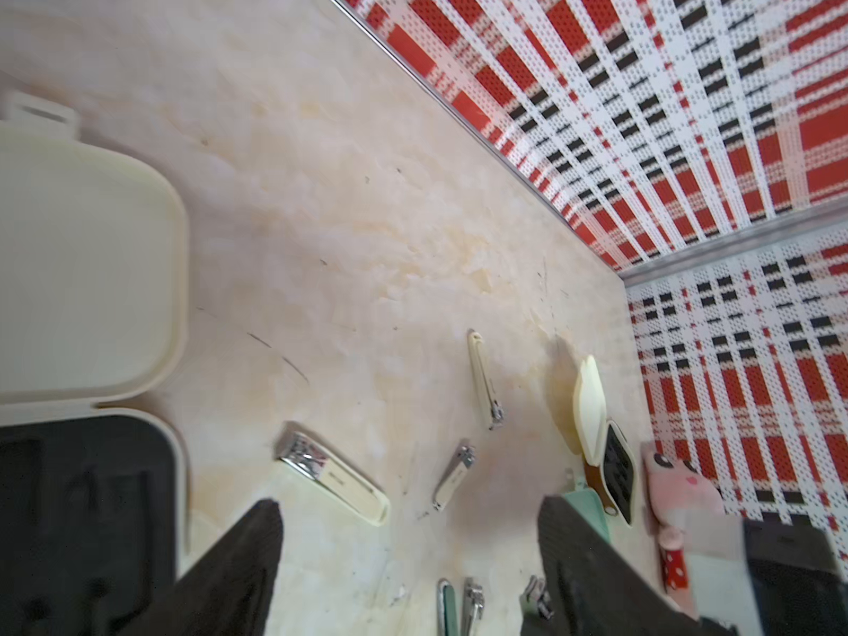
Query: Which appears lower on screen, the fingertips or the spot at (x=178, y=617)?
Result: The spot at (x=178, y=617) is lower in the image.
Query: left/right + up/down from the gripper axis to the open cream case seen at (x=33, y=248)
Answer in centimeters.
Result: Shift 14.9 cm to the left and 4.6 cm up.
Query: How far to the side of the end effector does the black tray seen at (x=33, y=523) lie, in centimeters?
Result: I'd say 13.7 cm to the left.
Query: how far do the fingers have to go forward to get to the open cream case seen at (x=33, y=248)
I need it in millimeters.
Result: 76 mm in the pointing direction.
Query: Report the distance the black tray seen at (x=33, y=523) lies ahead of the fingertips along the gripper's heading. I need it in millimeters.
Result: 22 mm.
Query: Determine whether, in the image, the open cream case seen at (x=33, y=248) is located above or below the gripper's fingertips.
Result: The open cream case seen at (x=33, y=248) appears above the gripper's fingertips in the image.
